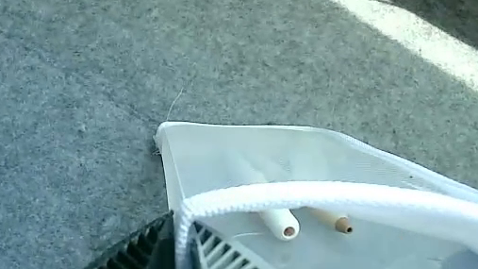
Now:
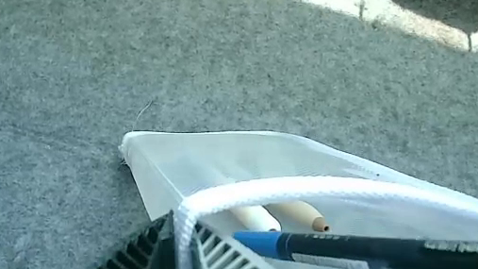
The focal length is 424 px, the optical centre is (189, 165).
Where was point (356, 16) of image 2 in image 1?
out of view
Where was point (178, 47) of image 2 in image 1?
[312, 75]
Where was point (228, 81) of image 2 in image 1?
[354, 124]
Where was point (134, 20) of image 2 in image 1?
[276, 35]
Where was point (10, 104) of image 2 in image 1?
[136, 83]
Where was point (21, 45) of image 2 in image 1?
[161, 29]
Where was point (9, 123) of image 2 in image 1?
[130, 100]
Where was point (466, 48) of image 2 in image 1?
out of view
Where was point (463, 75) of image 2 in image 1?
out of view
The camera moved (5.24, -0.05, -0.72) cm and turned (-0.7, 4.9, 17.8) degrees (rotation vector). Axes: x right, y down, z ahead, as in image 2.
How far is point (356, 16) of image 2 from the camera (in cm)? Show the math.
In image 1: out of view, so can't triangulate
Depth by eye ≈ 38.3 cm
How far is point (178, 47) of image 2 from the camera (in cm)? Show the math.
In image 1: (312, 75)
Lens distortion: small
Without the rotation = (312, 75) rotated by (0.7, -4.9, -17.8) degrees = (241, 44)
Disparity in x = 241 − 178 = 63 px
Pixels from centre = 241 − 189 = 52 px
Depth = (focal length × move right − pixels from centre × move ahead) / disparity = (424 × 5.24 − 52 × (-0.72)) / 63 = (2221.76 − (-37.44)) / 63 = 2259.2 / 63 = 35.9 cm
